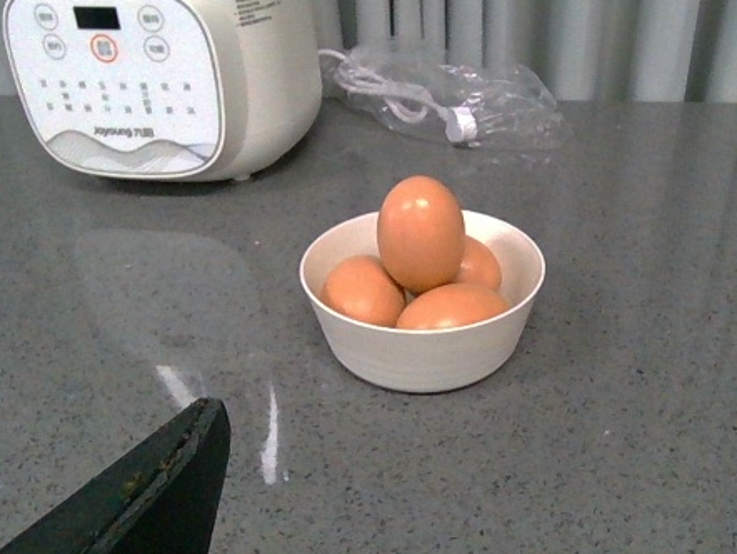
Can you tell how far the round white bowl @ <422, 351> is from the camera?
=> Roughly 0.282 metres.
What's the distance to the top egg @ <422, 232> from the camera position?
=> Roughly 0.300 metres.
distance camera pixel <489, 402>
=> Roughly 0.302 metres.
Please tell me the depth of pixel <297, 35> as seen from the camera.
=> Roughly 0.517 metres.
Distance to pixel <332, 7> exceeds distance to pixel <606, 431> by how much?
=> Roughly 0.405 metres.
